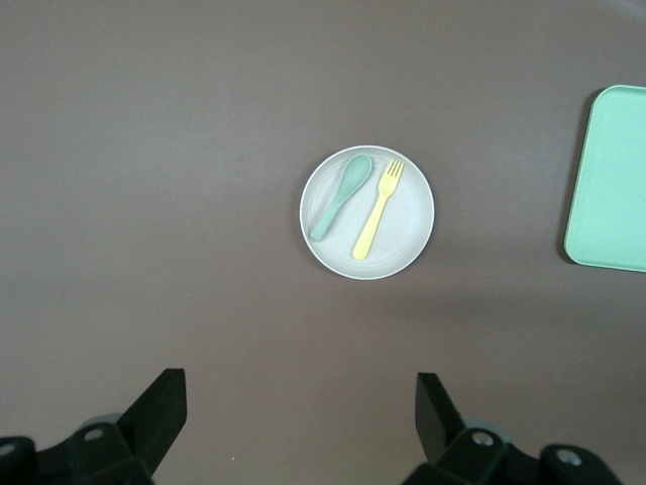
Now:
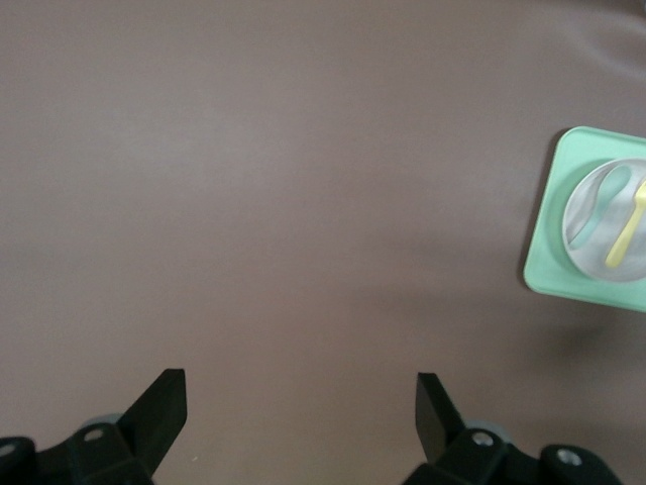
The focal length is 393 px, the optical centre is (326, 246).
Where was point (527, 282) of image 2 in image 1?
[569, 254]
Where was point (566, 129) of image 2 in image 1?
[601, 89]
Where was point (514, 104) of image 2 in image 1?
[541, 67]
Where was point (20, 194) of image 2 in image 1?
[44, 199]
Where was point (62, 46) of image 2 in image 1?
[76, 48]
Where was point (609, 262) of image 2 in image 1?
out of view
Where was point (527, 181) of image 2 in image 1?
[561, 147]
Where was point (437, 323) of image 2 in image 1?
[476, 304]
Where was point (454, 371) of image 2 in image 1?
[498, 353]
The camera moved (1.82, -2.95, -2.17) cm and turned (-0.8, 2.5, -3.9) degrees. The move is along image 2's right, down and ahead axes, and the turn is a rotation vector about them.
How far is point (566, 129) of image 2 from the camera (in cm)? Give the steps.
Same point in image 1: (601, 89)
Lens distortion: small
Without the rotation = (601, 89) rotated by (0.8, -2.5, 3.9) degrees = (587, 105)
Shift in y = 105 - 129 = -24 px
Pixels from centre = 105 - 246 = -141 px
Depth = (focal length * move down - pixels from centre * move ahead) / shift = (393 * (-2.95) - (-141) * (-2.17)) / (-24) = (-1159.35 - 305.97) / (-24) = -1465.32 / (-24) = 61.1 cm
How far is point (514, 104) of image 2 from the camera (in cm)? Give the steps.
Same point in image 1: (541, 67)
Lens distortion: small
Without the rotation = (541, 67) rotated by (0.8, -2.5, 3.9) degrees = (532, 79)
Shift in y = 79 - 104 = -25 px
Pixels from centre = 79 - 246 = -167 px
Depth = (focal length * move down - pixels from centre * move ahead) / shift = (393 * (-2.95) - (-167) * (-2.17)) / (-25) = (-1159.35 - 362.39) / (-25) = -1521.74 / (-25) = 60.9 cm
